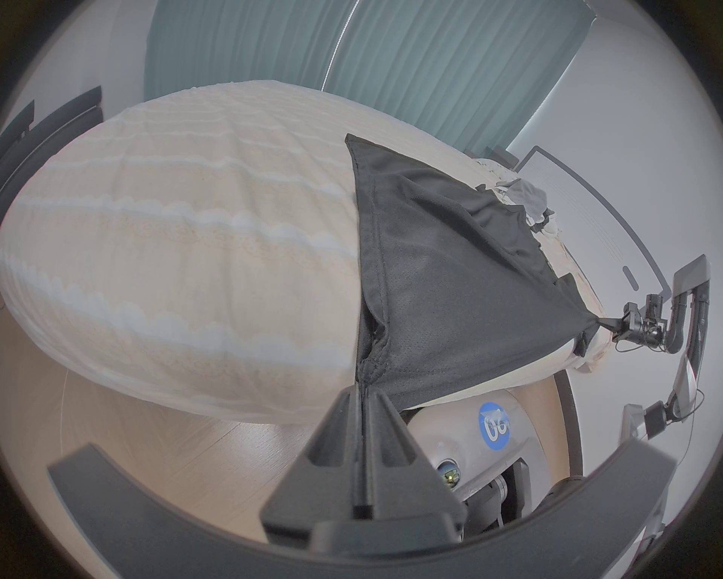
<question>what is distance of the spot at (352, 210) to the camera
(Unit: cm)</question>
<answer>16.8 cm.</answer>
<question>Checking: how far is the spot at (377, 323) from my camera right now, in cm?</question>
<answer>11.9 cm.</answer>
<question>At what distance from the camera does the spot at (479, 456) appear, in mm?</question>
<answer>232 mm.</answer>
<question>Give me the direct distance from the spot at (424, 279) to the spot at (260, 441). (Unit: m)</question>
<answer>0.483 m.</answer>
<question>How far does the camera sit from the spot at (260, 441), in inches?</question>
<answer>13.5 in.</answer>
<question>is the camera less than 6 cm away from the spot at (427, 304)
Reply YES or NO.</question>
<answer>NO.</answer>
